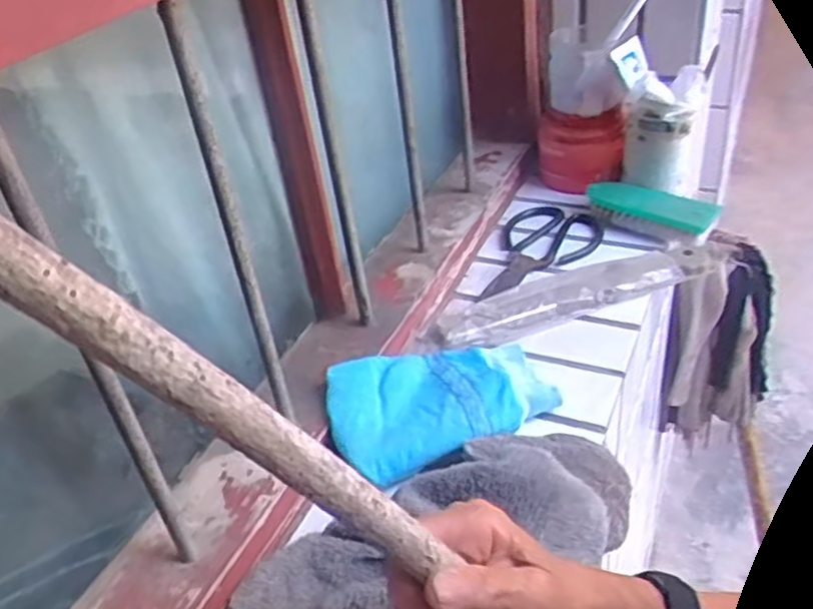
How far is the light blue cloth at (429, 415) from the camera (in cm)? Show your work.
Opposite edges: (332, 443), (526, 356)
Physical size ~ 17.1 cm
Size in pixels = sqrt((526 - 332)**2 + (443 - 356)**2) = 213 px
Focal length ~ 740 px
Distance from the camera = focal length * physical size / size in pixels = 740 * 17.1 / 213 = 59.4 cm
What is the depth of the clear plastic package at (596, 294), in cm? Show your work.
Opposite edges: (437, 344), (728, 245)
Physical size ~ 29.9 cm
Size in pixels = sqrt((728 - 437)**2 + (344 - 245)**2) = 307 px
Distance from the camera = focal length * physical size / size in pixels = 740 * 29.9 / 307 = 72.1 cm
